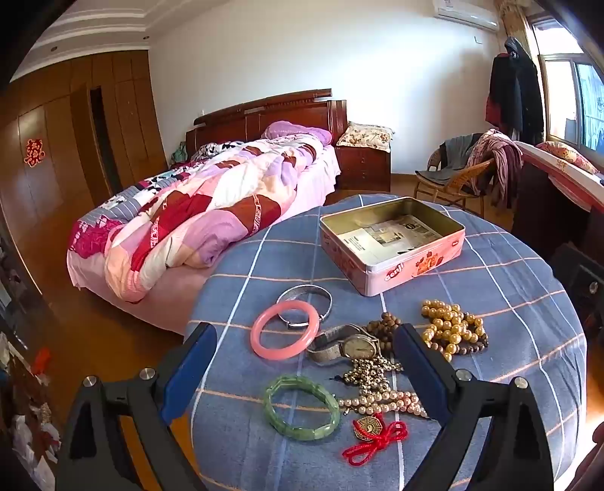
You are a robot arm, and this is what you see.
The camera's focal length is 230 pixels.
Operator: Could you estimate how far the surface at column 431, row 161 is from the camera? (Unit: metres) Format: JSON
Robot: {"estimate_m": 1.342}
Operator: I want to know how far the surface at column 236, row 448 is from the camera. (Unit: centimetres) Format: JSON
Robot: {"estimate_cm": 13.8}
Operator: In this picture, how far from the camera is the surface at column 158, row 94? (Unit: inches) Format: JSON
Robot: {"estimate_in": 90.7}
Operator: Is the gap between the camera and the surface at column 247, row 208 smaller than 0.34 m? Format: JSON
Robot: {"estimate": false}
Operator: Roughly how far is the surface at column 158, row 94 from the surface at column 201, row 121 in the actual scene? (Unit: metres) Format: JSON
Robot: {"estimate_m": 1.136}
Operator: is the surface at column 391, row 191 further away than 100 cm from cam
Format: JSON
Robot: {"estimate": true}
